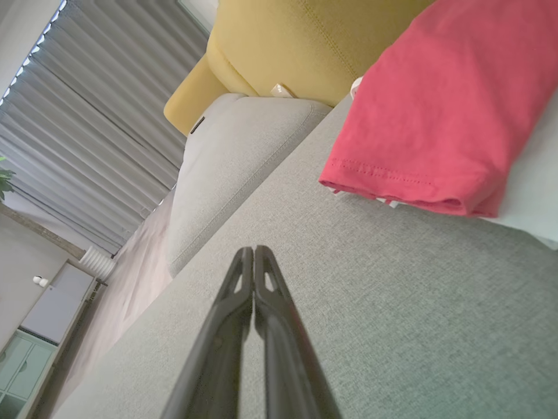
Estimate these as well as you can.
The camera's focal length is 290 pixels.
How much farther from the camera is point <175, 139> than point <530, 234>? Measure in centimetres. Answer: 342.1 cm
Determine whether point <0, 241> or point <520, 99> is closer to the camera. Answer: point <520, 99>
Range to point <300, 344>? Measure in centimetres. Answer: 6.3 cm
